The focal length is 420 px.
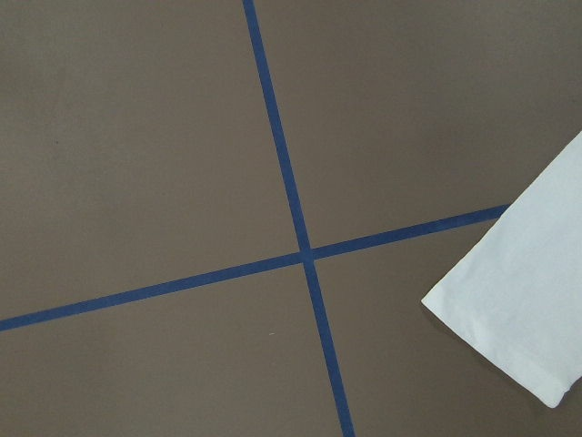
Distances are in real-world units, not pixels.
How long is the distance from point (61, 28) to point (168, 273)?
26.8cm

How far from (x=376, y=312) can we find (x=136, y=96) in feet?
0.979

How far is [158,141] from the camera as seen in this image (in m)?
0.398

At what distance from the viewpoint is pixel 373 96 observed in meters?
0.383

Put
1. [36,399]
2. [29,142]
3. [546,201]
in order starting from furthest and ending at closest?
[29,142] > [36,399] > [546,201]

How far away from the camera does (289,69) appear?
0.392 m

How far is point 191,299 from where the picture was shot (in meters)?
0.380

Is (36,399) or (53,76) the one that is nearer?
(36,399)

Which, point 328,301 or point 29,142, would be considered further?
point 29,142

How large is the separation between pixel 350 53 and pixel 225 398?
1.079ft

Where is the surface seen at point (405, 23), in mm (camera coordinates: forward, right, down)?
(386, 104, -181)

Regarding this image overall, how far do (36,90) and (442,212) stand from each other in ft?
1.321

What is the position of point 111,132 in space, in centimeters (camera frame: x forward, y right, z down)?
(40.3, -17.1, -8.4)

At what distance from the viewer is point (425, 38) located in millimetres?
383

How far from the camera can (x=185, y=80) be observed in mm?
401

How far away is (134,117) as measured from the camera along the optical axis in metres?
0.402

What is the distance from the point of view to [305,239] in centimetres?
37.6

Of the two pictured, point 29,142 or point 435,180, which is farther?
point 29,142

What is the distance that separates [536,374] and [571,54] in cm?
27.7

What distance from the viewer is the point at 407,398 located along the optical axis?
0.355 m

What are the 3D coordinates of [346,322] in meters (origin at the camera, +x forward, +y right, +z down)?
(0.366, 0.047, 0.088)

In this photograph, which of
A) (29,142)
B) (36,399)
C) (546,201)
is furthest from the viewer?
(29,142)

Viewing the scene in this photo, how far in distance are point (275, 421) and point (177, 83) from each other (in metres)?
0.319
